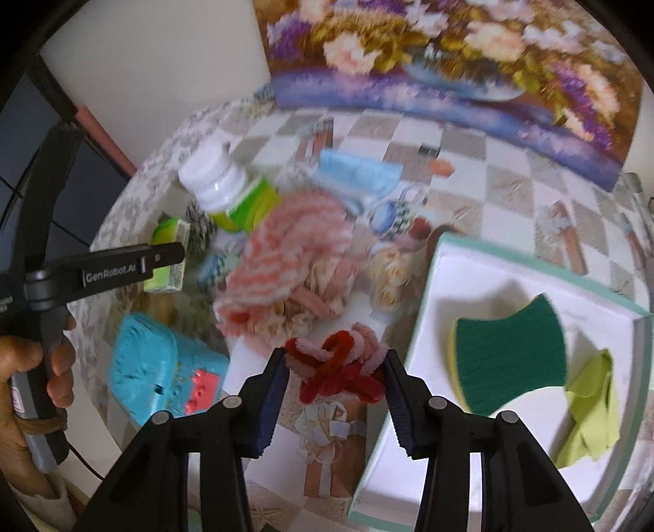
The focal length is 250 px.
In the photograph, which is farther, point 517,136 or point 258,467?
point 517,136

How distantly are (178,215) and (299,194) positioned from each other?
0.215 metres

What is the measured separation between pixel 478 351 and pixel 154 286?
0.262 metres

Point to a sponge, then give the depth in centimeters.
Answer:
(510,357), 13.8 centimeters

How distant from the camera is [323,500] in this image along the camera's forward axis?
157 mm

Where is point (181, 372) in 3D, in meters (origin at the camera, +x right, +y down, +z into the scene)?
(-0.109, 0.061, 0.151)

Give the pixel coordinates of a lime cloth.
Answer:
(593, 413)

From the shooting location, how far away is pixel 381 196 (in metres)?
0.223

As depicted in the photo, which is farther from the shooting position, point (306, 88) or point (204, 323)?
point (306, 88)

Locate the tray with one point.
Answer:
(433,295)

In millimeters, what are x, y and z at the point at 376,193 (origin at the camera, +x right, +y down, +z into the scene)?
(42, -89, 222)

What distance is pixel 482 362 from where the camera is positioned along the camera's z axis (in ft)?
0.468

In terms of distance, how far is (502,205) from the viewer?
211mm

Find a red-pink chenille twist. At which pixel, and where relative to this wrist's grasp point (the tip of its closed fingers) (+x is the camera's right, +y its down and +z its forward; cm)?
[340,369], offset (0.3, 0.1, -1.8)

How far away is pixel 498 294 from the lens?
0.183m

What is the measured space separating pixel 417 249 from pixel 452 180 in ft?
0.329

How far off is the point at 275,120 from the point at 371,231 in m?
0.303

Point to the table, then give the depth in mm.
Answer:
(470, 163), 239 mm

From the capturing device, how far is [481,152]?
242mm

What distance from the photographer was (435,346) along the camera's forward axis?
183mm

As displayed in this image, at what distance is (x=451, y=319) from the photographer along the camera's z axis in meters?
0.187

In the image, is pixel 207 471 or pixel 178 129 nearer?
pixel 207 471
